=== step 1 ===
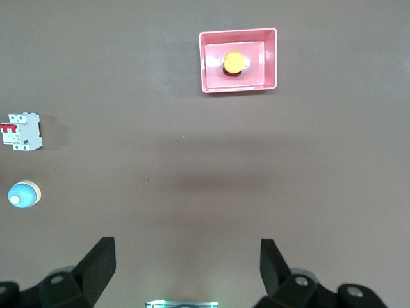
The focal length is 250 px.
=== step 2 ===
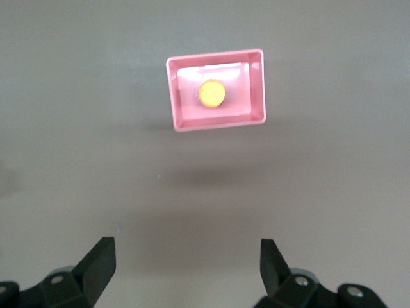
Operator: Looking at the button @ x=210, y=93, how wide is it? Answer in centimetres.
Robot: Around 3.9 cm, I'd say.
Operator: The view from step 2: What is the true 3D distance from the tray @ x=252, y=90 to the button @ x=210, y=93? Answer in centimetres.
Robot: Straight line: 10.3 cm.
